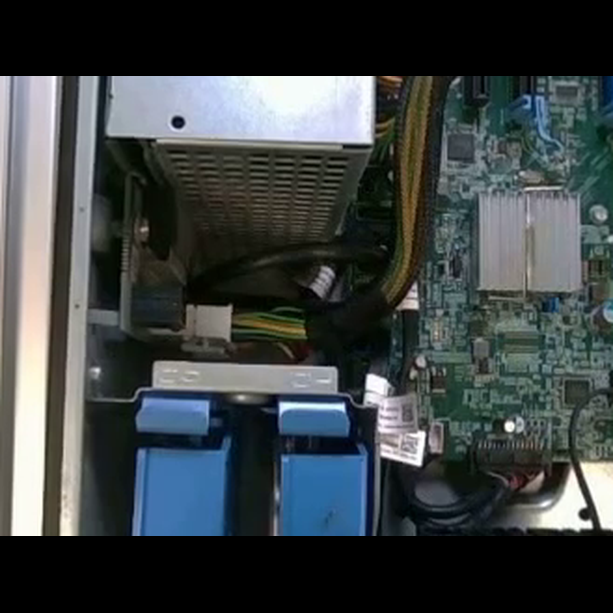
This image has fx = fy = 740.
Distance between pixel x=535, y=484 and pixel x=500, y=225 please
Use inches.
4.4 inches

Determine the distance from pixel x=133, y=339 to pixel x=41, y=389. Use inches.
6.0 inches

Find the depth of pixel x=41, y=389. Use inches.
12.8 inches

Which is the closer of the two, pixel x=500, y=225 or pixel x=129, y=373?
pixel x=129, y=373

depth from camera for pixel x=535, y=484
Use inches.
12.5 inches

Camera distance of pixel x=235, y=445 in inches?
7.3 inches

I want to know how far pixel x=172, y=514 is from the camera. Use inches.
6.6 inches

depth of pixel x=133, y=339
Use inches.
7.7 inches

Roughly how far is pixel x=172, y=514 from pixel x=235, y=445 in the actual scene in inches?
1.0 inches

